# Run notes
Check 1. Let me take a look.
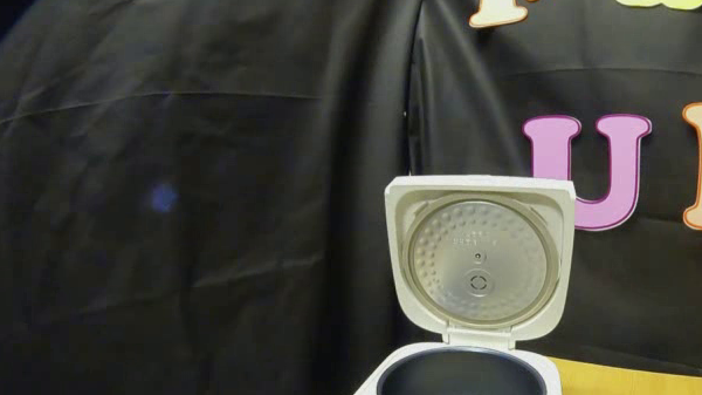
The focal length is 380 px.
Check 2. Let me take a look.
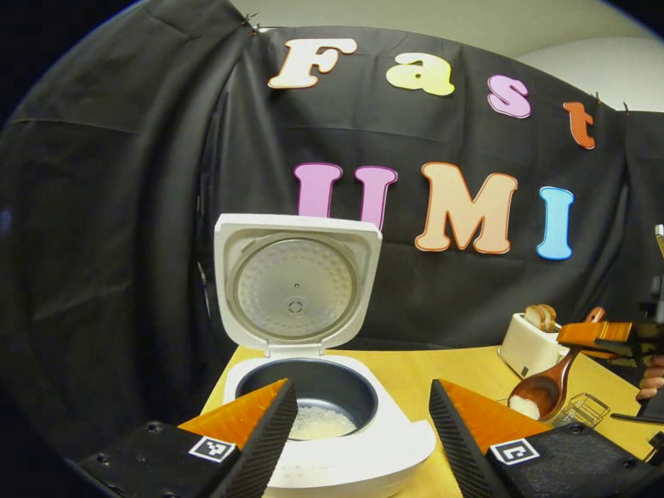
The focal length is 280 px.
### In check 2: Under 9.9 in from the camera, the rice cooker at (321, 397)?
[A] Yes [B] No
B

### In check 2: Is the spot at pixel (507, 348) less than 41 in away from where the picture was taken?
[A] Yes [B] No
A

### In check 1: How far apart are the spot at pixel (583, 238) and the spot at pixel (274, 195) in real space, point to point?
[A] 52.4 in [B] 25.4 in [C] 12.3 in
B

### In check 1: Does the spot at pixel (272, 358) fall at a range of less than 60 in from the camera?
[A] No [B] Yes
B

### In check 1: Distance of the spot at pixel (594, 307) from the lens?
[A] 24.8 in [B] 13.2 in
A

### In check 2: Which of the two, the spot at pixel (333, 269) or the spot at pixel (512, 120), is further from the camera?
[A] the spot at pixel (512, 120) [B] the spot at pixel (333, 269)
A

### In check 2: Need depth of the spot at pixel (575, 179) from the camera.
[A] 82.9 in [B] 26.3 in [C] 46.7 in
B

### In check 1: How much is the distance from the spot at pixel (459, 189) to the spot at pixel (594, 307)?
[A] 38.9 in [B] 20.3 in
B

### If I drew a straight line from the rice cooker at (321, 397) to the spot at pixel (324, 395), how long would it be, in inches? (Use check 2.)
0.3 in

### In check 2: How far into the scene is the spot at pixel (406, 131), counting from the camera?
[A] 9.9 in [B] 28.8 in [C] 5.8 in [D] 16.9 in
B

